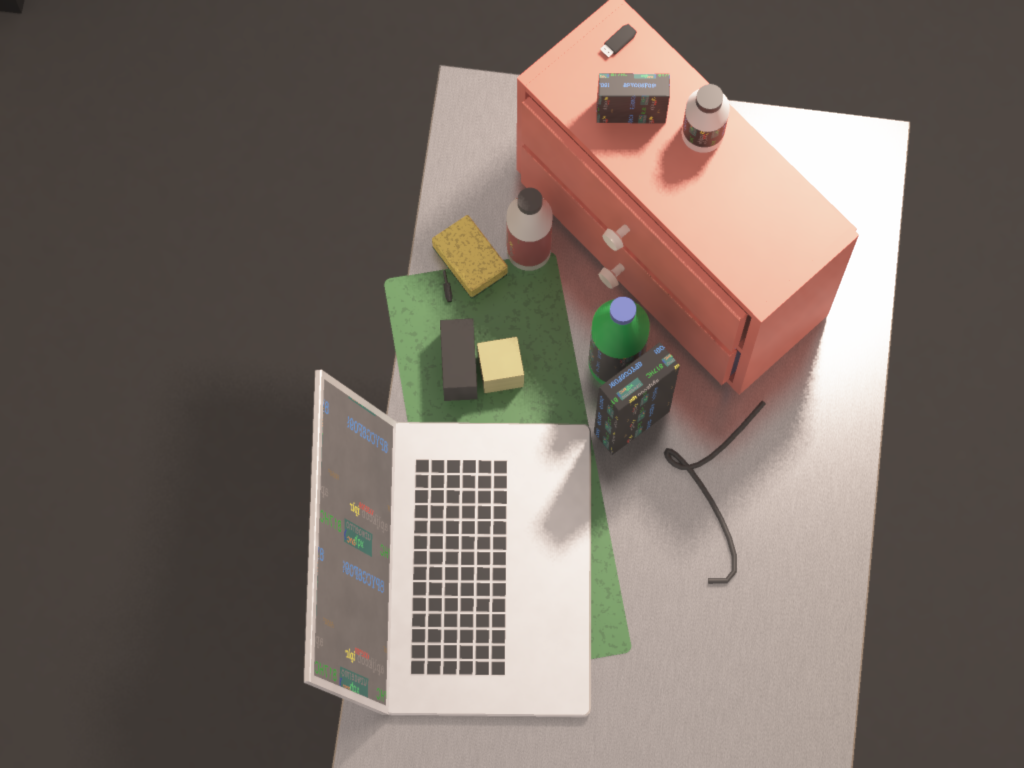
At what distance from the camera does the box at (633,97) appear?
8.9 ft
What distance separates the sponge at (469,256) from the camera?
9.9 ft
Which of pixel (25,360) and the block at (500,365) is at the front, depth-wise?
the block at (500,365)
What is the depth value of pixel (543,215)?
9.5 ft
